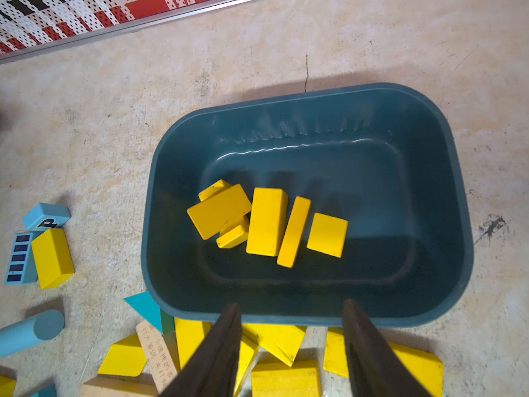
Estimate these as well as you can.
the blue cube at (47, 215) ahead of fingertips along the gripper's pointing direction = 162 mm
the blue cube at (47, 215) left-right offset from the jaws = left: 290 mm
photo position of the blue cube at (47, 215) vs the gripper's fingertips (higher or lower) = higher
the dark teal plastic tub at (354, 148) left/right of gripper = right
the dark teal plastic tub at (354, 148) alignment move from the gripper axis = right: 67 mm and up: 25 mm
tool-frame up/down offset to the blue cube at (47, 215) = down: 51 mm
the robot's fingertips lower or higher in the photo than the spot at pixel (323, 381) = higher
